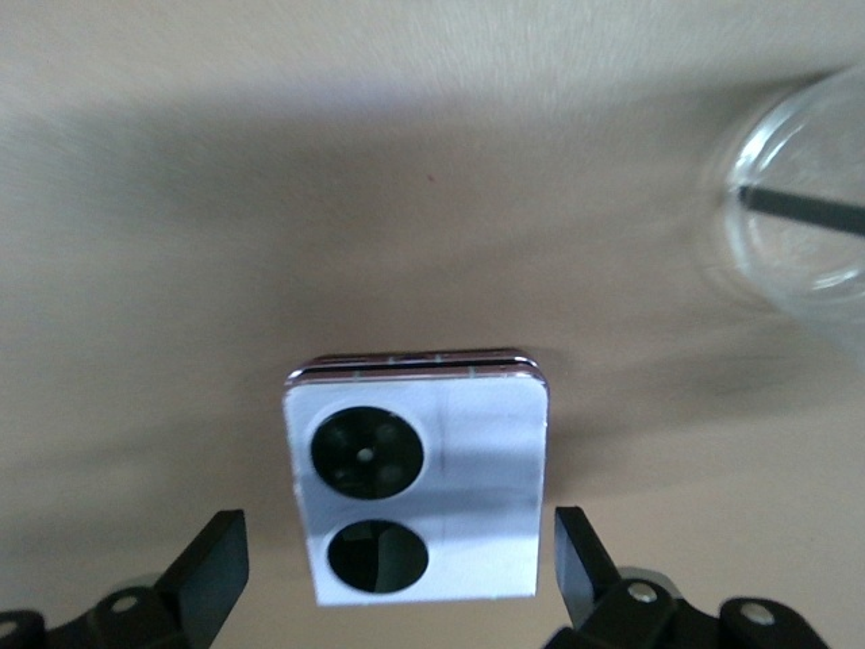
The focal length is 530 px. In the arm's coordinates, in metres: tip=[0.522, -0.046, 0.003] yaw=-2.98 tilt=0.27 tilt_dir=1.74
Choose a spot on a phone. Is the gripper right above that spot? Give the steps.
Phone: at (416, 477)
Going straight down, the gripper lands at: (401, 517)
Gap right in the picture ≈ 0.005 m
Gap up in the picture ≈ 0.019 m
Picture right, in the arm's axes = (cos(yaw), sin(yaw)) = (cos(-2.98), sin(-2.98)) = (-0.987, -0.161)
Picture up, in the arm's axes = (-sin(yaw), cos(yaw)) = (0.161, -0.987)
Move = gap right · picture right + gap up · picture up = 0.005 · (-0.987, -0.161) + 0.019 · (0.161, -0.987) = (-0.002, -0.020) m
Goal = tip + move = (0.522, -0.046) + (-0.002, -0.020) = (0.520, -0.066) m
Distance to move = √((-0.002)² + (-0.020)²) = 0.02010 m
Lined up (within 0.02 m)? 0.02010 ≥ 0.02, so no
